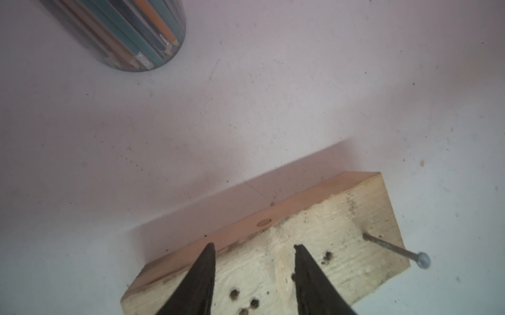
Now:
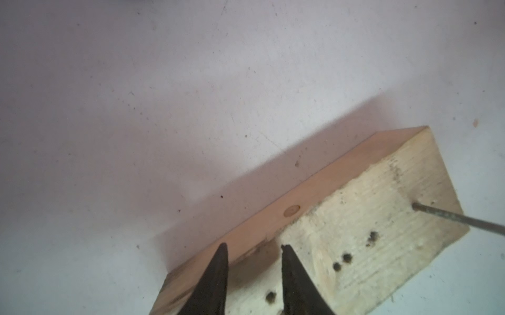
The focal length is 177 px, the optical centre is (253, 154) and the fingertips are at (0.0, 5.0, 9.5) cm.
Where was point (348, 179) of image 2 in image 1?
[313, 204]
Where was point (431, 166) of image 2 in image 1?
[380, 205]
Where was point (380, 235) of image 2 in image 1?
[334, 256]
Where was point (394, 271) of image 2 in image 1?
[343, 291]
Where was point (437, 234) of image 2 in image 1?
[382, 265]
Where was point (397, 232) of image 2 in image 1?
[349, 256]
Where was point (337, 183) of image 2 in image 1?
[304, 205]
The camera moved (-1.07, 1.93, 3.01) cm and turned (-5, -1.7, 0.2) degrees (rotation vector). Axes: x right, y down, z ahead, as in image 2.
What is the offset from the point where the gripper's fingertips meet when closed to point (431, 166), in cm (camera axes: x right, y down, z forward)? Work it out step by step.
Match in image 1: (380, 205)
Lens distortion: small
Without the rotation = (380, 205) rotated by (5, 1.7, -0.2) degrees = (385, 189)
Shift in x = 385 - 431 = -46 px
Pixels from centre = 385 - 253 = 132 px
Depth = (focal length * move right - pixels from centre * move ahead) / shift = (177 * (-1.07) - 132 * 3.01) / (-46) = (-189.39 - 397.32) / (-46) = -586.71 / (-46) = 12.8 cm
Right of the camera = (x - centre x) * depth / focal length = (431 - 253) * 12.8 / 177 = 12.9 cm
Down from the camera = (y - centre y) * depth / focal length = (166 - 154) * 12.8 / 177 = 0.9 cm
From the fingertips = (right, down, depth) - fingertips = (12.9, 0.9, 12.8) - (0.0, 5.0, 9.5) = (12.9, -4.1, 3.3) cm
Between the fingers? no
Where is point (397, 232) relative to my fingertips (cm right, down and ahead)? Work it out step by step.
Match in image 1: (349, 256)
Lens distortion: small
Without the rotation = (349, 256) rotated by (5, 1.7, -0.2) degrees = (352, 237)
Shift in x = 352 - 397 = -45 px
Pixels from centre = 352 - 253 = 99 px
Depth = (focal length * move right - pixels from centre * move ahead) / shift = (177 * (-1.07) - 99 * 3.01) / (-45) = (-189.39 - 297.99) / (-45) = -487.38 / (-45) = 10.8 cm
Right of the camera: about 8.9 cm
Down from the camera: about 4.5 cm
From the fingertips = (right, down, depth) - fingertips = (8.9, 4.5, 10.8) - (0.0, 5.0, 9.5) = (8.9, -0.5, 1.3) cm
Between the fingers? no
